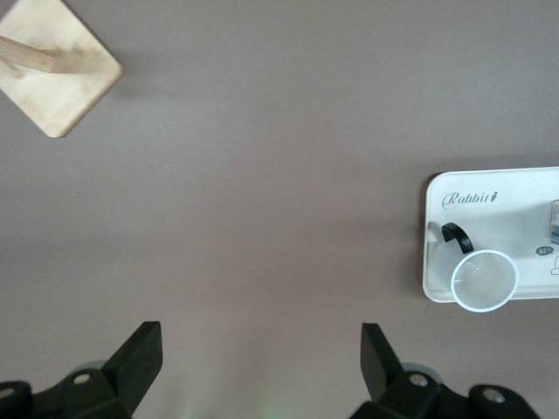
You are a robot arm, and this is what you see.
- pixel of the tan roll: not found
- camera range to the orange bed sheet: orange bed sheet not visible
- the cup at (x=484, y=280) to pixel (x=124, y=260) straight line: 60.2cm
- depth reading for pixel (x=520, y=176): 53.2cm
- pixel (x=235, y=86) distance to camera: 51.2cm
